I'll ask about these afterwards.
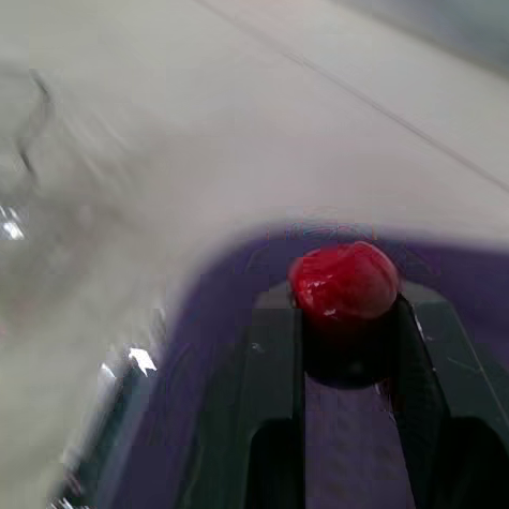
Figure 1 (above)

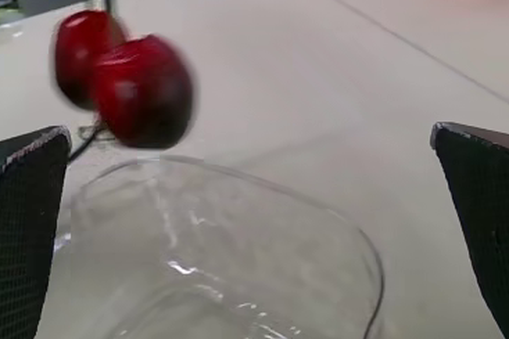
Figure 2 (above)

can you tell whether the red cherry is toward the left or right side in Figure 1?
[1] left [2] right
[2] right
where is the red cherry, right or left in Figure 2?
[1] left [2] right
[1] left
